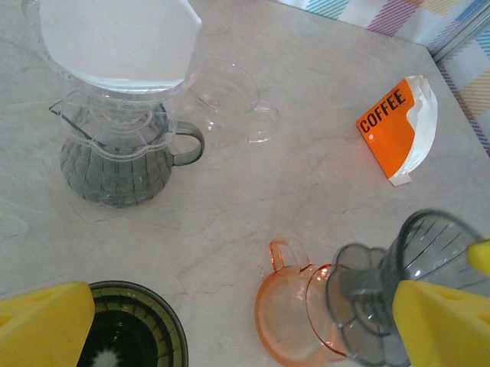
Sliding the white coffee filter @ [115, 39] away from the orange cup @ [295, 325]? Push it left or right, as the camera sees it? left
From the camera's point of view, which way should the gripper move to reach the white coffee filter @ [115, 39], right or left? left
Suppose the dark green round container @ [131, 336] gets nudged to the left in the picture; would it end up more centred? no
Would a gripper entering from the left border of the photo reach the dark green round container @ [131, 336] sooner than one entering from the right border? yes
